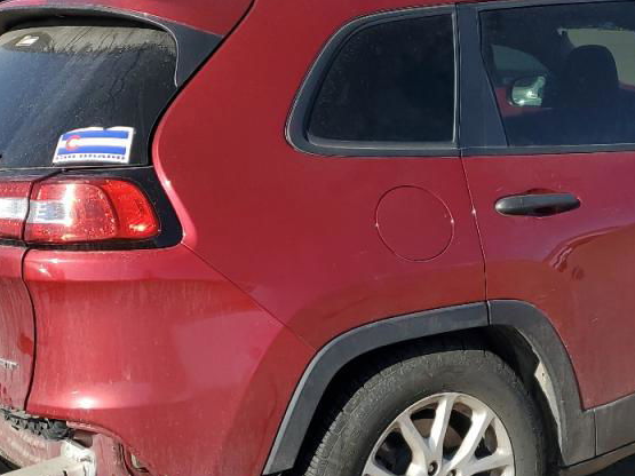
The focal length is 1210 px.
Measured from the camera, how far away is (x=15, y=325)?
9.77 ft

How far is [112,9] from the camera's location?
3.16 m

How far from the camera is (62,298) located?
112 inches

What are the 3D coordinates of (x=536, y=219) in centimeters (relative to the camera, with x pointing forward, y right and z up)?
(333, 61, 5)

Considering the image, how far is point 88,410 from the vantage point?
2869 millimetres

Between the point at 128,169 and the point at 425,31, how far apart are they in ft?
3.21

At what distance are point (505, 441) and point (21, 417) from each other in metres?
1.30

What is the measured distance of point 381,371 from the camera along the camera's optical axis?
3126 millimetres

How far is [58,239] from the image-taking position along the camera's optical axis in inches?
111

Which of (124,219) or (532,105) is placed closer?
(124,219)

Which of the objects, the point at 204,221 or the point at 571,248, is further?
the point at 571,248

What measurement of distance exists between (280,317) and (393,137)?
61 centimetres

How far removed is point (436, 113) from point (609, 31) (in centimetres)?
83

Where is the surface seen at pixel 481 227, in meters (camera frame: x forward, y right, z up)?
(3.22, 0.44, 0.03)

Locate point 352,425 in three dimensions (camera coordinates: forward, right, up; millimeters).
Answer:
(3055, 89, -475)

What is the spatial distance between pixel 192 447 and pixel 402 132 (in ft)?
3.27

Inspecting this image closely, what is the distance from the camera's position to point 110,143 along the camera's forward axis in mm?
2915

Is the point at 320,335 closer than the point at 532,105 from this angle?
Yes

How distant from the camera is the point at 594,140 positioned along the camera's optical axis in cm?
357

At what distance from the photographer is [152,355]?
284 cm

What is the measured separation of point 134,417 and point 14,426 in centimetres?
63
